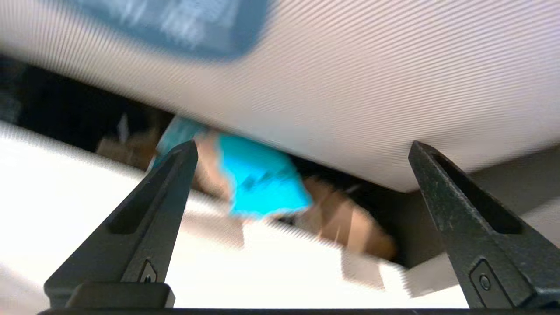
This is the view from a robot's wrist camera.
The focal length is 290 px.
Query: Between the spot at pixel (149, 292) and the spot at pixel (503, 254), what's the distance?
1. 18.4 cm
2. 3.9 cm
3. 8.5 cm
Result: 3. 8.5 cm
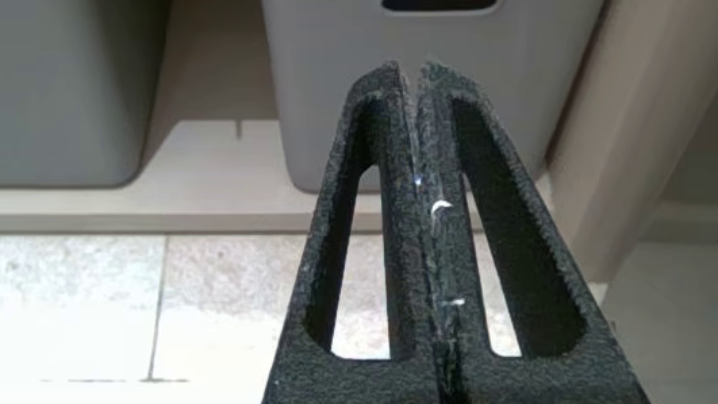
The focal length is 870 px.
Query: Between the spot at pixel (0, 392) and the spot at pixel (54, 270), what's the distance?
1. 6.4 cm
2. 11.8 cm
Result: 2. 11.8 cm
